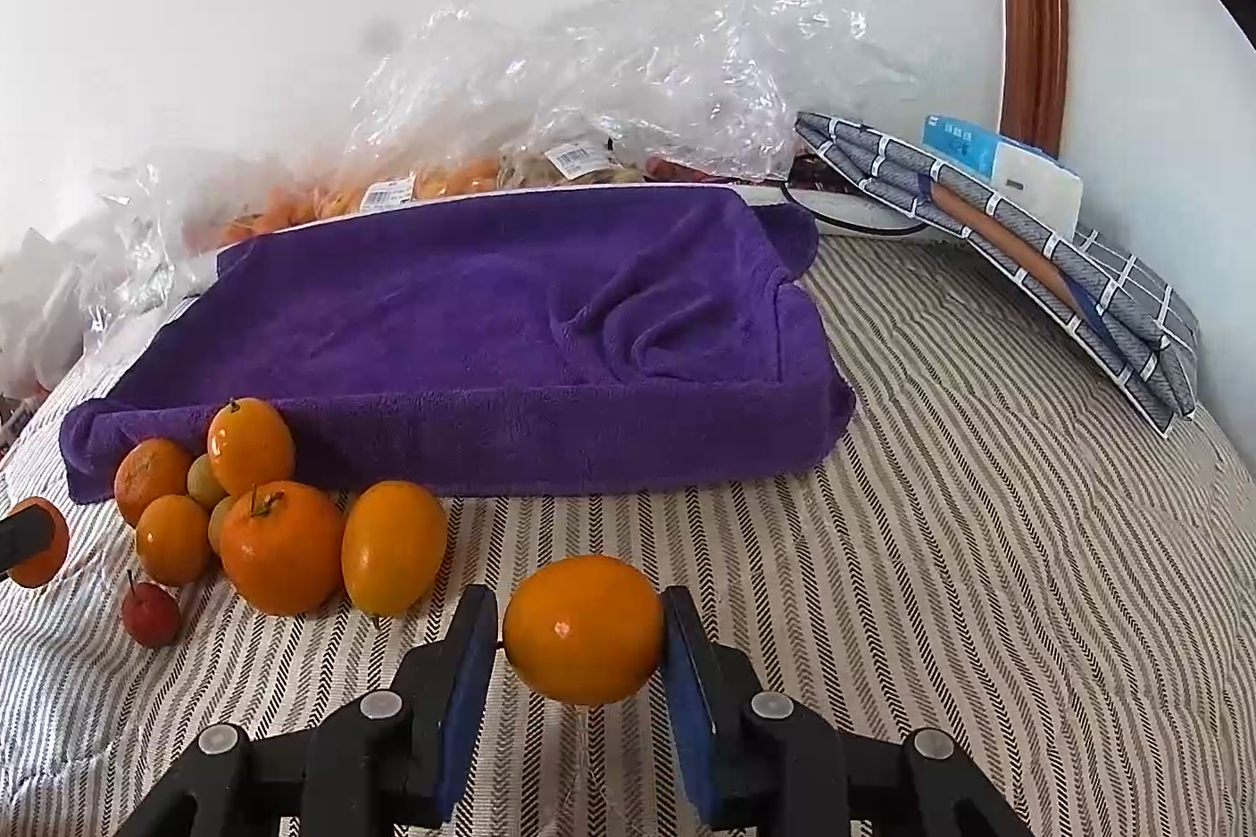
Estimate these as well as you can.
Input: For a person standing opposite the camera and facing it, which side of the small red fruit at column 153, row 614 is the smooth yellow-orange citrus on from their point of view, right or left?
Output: left
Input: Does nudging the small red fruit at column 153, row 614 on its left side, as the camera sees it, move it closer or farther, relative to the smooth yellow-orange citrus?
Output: closer
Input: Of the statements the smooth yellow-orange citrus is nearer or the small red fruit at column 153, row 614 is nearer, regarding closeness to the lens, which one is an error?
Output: the small red fruit is nearer
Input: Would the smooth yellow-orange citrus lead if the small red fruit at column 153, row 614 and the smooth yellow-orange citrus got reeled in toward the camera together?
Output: yes
